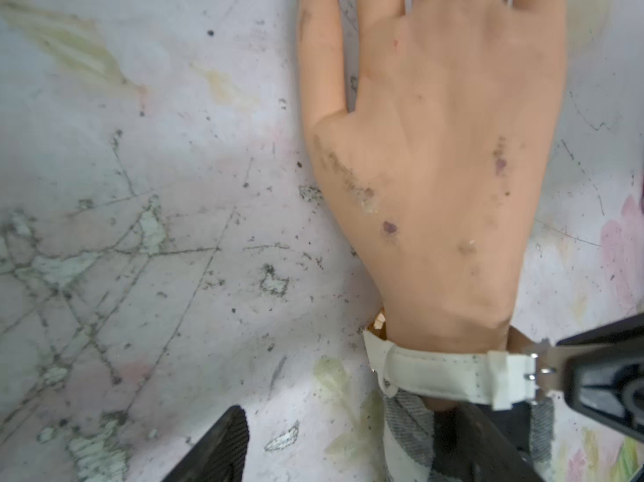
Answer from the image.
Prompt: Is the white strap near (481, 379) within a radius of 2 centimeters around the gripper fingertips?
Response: no

